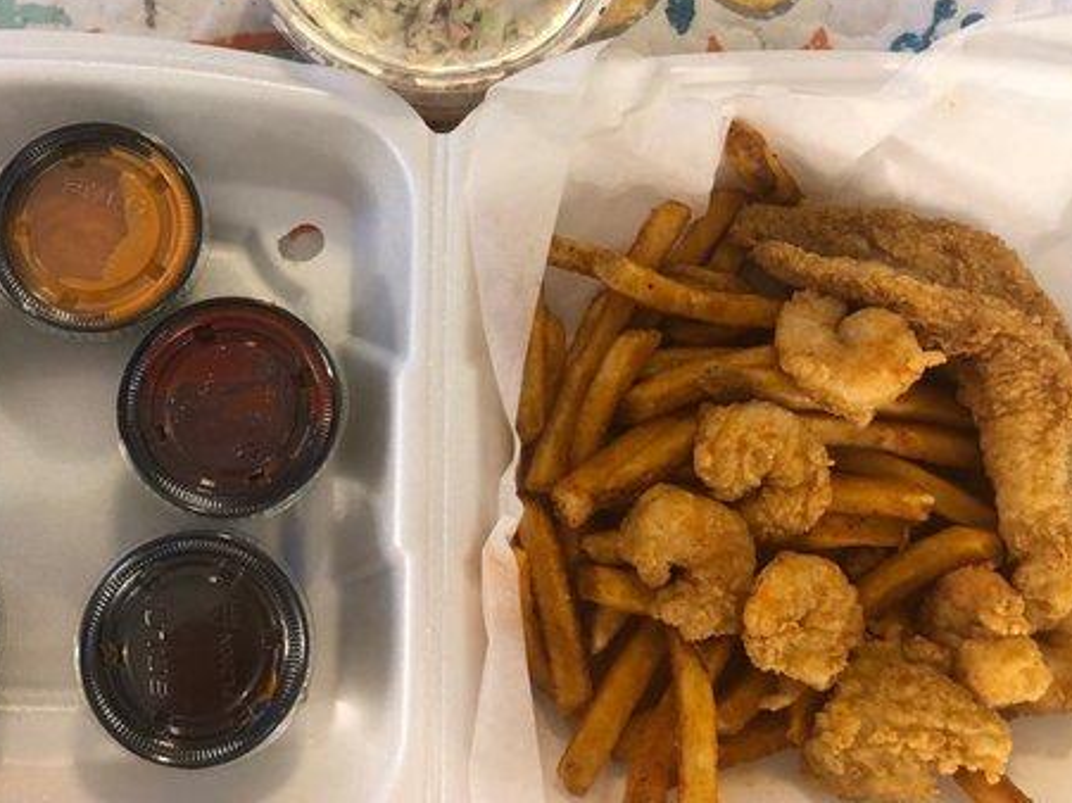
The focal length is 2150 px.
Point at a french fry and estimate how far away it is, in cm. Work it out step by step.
Location: (597, 350)
Edge pixels: (528, 488), (671, 203)
Size in the image = √((671 - 528)² + (488 - 203)²) = 319 px
Physical size ≈ 9.2 cm
Depth = focal length × physical size / size in the image = 2150 × 9.2 / 319 = 62.0 cm
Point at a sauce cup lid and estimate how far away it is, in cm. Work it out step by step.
Location: (196, 649)
Edge pixels: (136, 754), (253, 542)
Size in the image = √((253 - 136)² + (754 - 542)²) = 242 px
Physical size ≈ 6.9 cm
Depth = focal length × physical size / size in the image = 2150 × 6.9 / 242 = 61.3 cm
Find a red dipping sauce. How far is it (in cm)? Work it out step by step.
Location: (231, 407)
Edge pixels: (131, 459), (329, 357)
Size in the image = √((329 - 131)² + (459 - 357)²) = 223 px
Physical size ≈ 6.4 cm
Depth = focal length × physical size / size in the image = 2150 × 6.4 / 223 = 61.7 cm
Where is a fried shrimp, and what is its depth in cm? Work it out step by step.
Location: (849, 355)
Edge pixels: (776, 326), (918, 378)
Size in the image = √((918 - 776)² + (378 - 326)²) = 151 px
Physical size ≈ 4.2 cm
Depth = focal length × physical size / size in the image = 2150 × 4.2 / 151 = 59.8 cm
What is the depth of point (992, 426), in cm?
60.4
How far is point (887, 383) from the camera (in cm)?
58.7
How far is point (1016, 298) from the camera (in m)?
0.619
